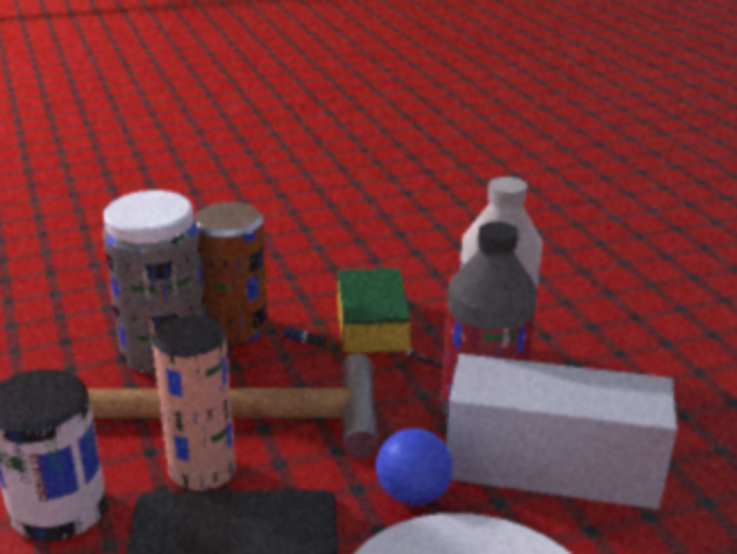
Query: Distance of the sponge at column 373, row 309 from the lens?
Result: 93.4 cm
Query: Point column 236, row 403 — depth?
Result: 83.3 cm
Query: i need the depth for point column 246, row 368
Result: 91.3 cm
Query: Compute the norm of the vector from the can at column 46, row 452 to the ball at column 413, row 466.
Result: 26.1 cm
